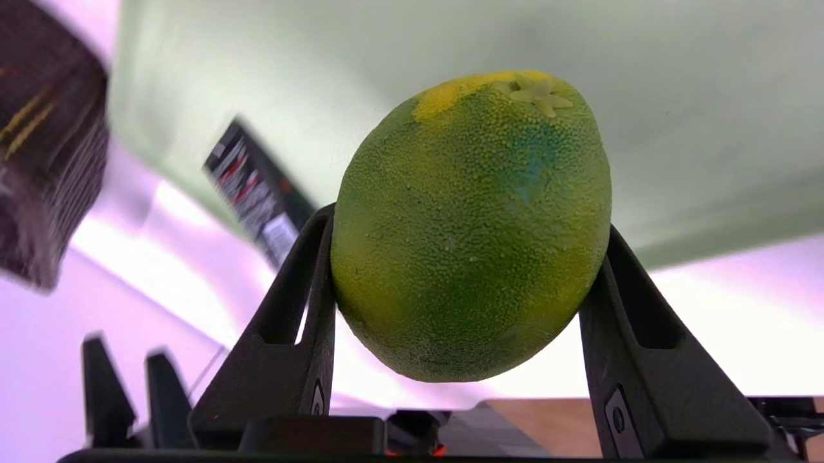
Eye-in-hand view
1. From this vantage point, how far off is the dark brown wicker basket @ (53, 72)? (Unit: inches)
9.3
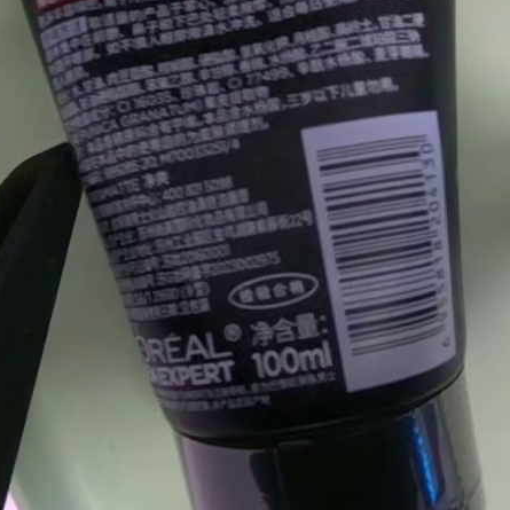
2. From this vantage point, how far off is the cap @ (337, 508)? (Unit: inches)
4.0
